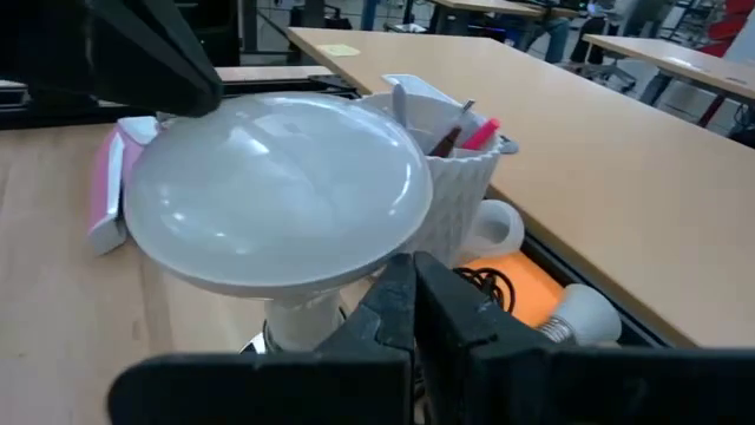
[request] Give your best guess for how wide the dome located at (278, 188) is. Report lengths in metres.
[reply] 0.089 metres.
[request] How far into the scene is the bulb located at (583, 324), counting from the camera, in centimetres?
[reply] 27.2 centimetres.
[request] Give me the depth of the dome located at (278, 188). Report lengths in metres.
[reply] 0.108 metres.
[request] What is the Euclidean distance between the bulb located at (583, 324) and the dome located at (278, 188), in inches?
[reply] 10.1 inches.
